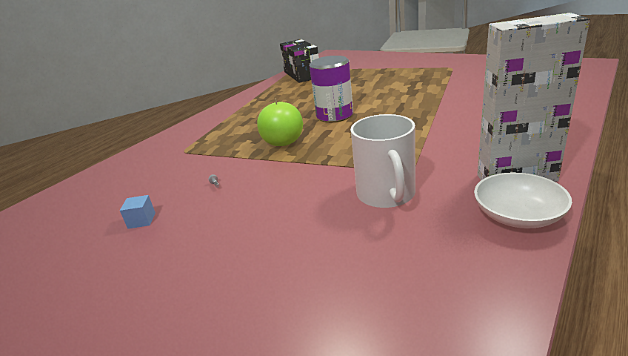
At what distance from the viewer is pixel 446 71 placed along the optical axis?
971 mm

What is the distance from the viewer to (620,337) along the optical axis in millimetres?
1116

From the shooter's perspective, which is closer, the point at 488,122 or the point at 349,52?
the point at 488,122

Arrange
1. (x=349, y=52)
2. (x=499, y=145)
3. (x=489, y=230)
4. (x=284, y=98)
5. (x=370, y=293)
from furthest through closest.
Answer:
(x=349, y=52)
(x=284, y=98)
(x=499, y=145)
(x=489, y=230)
(x=370, y=293)

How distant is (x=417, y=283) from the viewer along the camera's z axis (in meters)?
0.42

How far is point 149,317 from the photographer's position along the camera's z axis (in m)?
0.42

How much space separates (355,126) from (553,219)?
25.0cm

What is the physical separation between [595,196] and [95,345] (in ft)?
5.99

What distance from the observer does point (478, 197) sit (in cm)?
48.4

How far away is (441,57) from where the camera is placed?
1.08 m

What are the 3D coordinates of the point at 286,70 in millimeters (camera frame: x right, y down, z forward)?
(-75, -290, 1119)

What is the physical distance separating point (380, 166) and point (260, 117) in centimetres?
27.6

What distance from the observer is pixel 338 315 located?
1.300 feet

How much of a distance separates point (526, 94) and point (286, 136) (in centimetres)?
36.6

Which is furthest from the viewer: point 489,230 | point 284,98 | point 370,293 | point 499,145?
point 284,98

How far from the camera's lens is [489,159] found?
521mm

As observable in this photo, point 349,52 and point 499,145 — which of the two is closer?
point 499,145

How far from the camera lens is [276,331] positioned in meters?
0.39

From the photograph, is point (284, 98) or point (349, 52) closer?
point (284, 98)

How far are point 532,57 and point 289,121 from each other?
368 millimetres

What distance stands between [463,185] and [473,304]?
0.21 m

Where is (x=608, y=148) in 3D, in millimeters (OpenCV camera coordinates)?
(1377, -137, 1944)

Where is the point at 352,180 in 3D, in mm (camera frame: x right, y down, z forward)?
(56, 4, 606)
